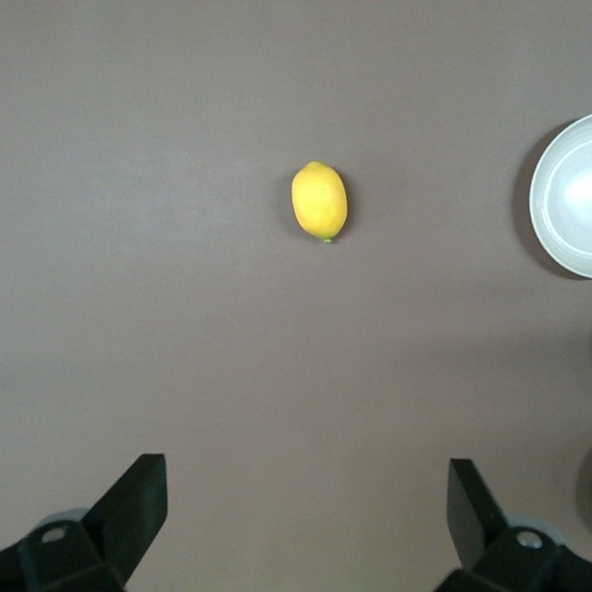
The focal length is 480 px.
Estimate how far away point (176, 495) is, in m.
0.646
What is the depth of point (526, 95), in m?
0.570
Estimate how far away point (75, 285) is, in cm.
60.8
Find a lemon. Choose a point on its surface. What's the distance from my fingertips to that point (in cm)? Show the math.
Where the fingertips would meet: at (308, 482), depth ≈ 16.4 cm
Lemon: at (316, 190), depth ≈ 52.7 cm
Forward = object depth - fingertip depth = 52.7 - 16.4 = 36.3 cm
Right of the fingertips ≈ -1.4 cm
Down from the fingertips ≈ -18.4 cm
Total distance = √(forward² + right² + down²) = √(36.3² + (-1.4)² + (-18.4)²) = 40.7 cm
